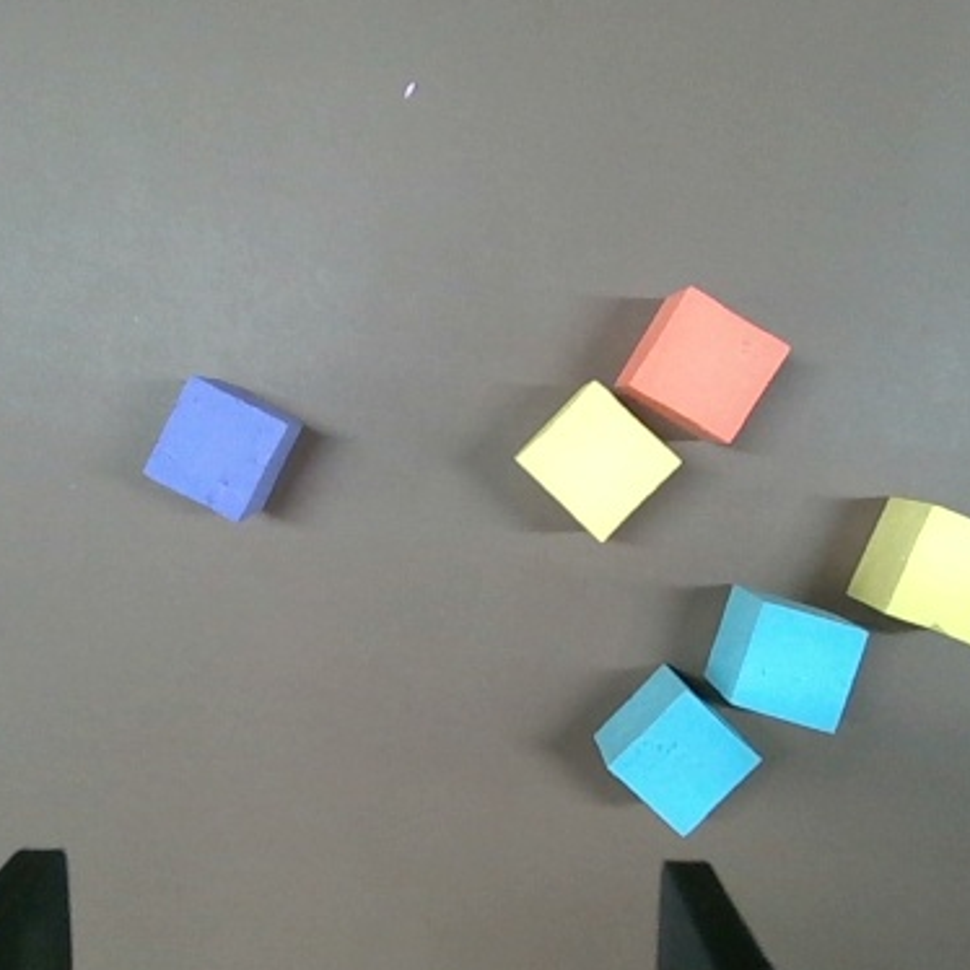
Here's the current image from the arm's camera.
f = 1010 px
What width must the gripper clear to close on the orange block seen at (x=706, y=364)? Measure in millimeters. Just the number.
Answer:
69
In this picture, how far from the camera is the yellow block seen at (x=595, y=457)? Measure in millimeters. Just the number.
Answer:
532
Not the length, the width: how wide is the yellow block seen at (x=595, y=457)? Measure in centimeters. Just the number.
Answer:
6.5
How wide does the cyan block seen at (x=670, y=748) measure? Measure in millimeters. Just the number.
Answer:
72
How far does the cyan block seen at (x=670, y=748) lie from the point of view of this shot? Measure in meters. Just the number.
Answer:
0.549
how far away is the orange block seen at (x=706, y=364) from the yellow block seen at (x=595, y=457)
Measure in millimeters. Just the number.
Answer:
75
